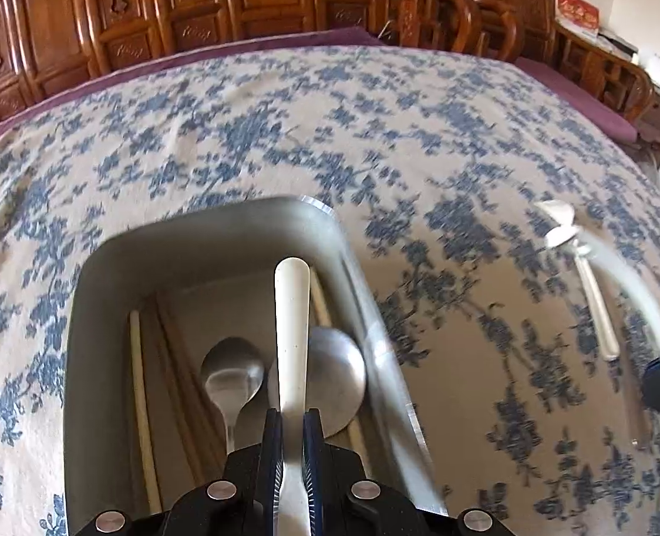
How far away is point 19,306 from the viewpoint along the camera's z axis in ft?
0.609

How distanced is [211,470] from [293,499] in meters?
0.052

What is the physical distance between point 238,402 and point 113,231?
0.170 metres

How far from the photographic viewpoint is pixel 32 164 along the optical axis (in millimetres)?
312

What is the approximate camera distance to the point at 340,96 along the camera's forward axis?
376 mm

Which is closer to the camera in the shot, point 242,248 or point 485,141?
point 242,248

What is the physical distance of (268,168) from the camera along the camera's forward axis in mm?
275

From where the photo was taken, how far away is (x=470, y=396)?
0.538 feet

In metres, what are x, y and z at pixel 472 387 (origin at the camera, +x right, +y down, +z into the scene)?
(0.074, 0.058, 0.167)

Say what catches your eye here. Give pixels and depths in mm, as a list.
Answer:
- grey metal tray [88,307]: 136 mm
- white ceramic spoon [291,307]: 139 mm

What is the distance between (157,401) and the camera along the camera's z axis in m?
0.152

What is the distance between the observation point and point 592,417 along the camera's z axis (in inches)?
6.14

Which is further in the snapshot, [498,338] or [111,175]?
[111,175]

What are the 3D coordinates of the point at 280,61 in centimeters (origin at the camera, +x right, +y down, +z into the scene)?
(-6.2, -30.6, 46.5)

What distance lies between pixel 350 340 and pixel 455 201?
0.158 m

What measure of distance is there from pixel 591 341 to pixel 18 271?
1.374ft

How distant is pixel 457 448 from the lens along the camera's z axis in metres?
0.147
